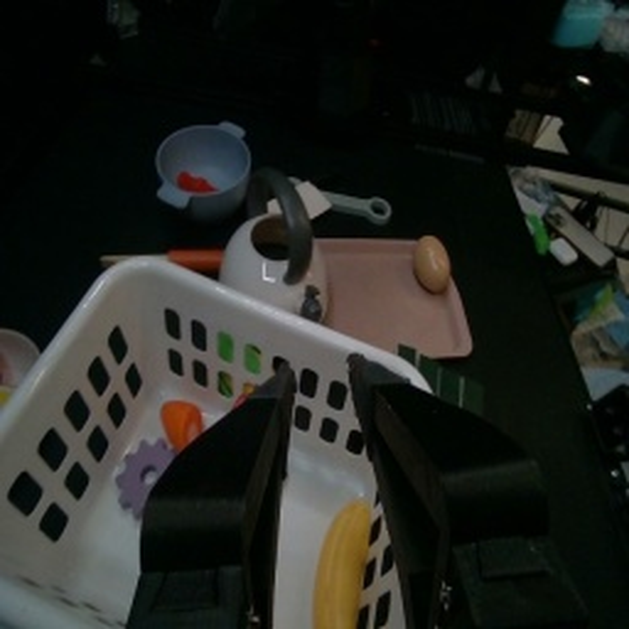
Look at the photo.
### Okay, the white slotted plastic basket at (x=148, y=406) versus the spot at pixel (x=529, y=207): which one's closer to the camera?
The white slotted plastic basket at (x=148, y=406)

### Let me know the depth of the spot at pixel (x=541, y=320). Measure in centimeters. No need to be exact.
53 centimeters

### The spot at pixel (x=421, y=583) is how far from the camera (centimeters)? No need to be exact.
10 centimeters

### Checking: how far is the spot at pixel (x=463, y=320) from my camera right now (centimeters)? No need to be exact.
48 centimeters

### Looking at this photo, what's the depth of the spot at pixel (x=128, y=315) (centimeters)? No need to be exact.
33 centimeters

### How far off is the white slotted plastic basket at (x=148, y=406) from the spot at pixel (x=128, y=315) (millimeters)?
81 millimeters

